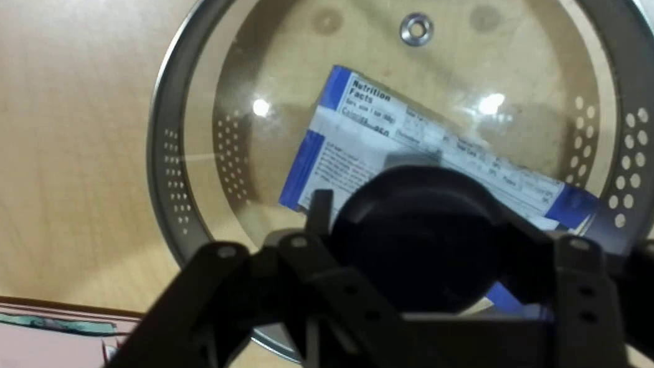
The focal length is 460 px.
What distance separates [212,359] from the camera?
0.099m

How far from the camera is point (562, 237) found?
12.8 cm

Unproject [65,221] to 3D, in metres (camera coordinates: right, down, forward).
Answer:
(-0.146, 0.021, 0.254)

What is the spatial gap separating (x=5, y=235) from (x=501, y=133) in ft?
0.907

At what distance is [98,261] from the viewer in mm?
263

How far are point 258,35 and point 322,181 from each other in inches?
2.87

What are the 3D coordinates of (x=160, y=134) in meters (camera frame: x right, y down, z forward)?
(-0.074, -0.022, 0.201)

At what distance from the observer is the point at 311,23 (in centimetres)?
20.2

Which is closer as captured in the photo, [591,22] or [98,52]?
[591,22]

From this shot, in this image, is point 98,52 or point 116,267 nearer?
point 98,52

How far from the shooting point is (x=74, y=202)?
24.8cm

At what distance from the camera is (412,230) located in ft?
0.441

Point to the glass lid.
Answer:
(412, 88)

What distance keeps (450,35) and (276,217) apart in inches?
4.81

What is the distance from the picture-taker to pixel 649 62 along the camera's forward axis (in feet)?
0.612

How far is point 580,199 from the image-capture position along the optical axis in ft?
0.713

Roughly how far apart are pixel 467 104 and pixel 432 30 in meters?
0.038
